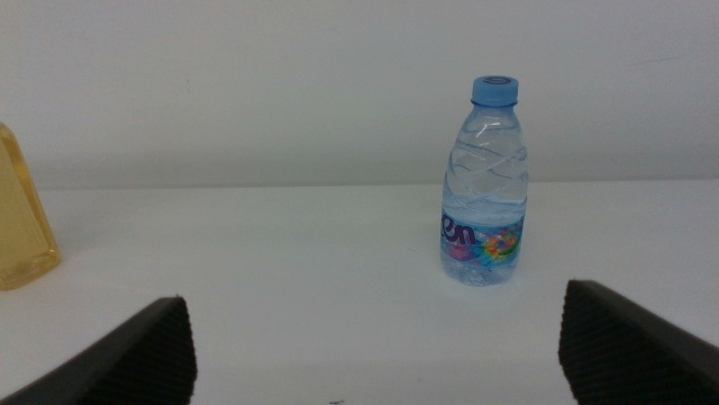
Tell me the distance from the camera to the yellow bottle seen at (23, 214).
I'd say 17.4 inches.
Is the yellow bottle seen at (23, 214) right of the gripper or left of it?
Left!
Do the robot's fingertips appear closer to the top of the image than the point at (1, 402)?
Yes.
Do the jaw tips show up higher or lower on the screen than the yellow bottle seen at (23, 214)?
The jaw tips are lower in the image.
